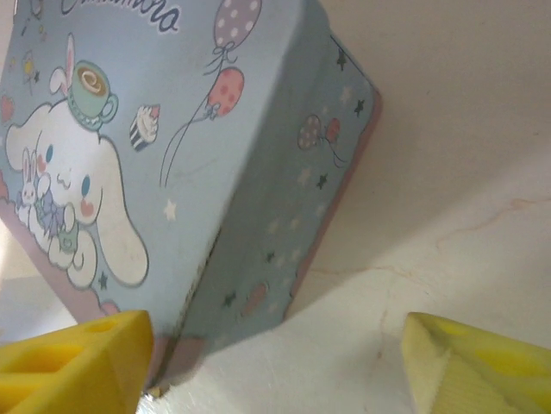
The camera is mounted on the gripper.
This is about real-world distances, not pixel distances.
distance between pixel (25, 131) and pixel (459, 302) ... 18.7 centimetres
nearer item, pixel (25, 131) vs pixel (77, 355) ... pixel (77, 355)
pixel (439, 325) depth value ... 8.2 centimetres
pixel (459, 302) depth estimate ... 12.4 centimetres
